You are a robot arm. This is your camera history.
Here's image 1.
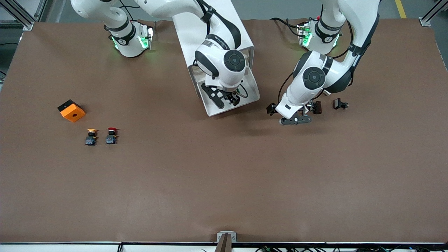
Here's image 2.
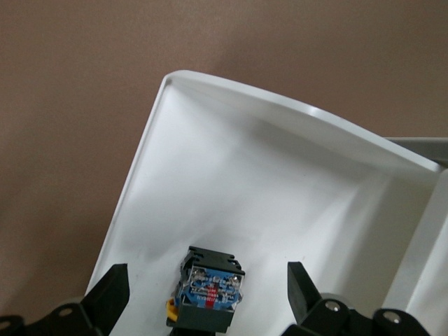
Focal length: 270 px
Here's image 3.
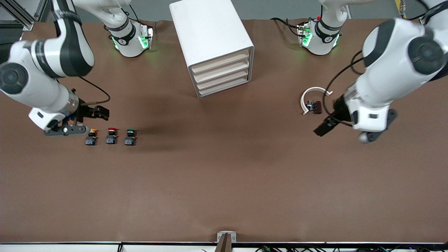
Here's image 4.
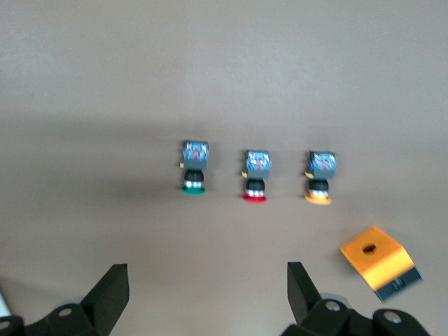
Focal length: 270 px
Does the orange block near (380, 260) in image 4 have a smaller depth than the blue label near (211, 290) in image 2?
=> no
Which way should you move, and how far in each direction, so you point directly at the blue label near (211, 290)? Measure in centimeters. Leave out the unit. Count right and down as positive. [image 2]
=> [0.3, 0.3]
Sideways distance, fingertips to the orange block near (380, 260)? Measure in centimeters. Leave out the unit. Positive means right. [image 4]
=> 24.0
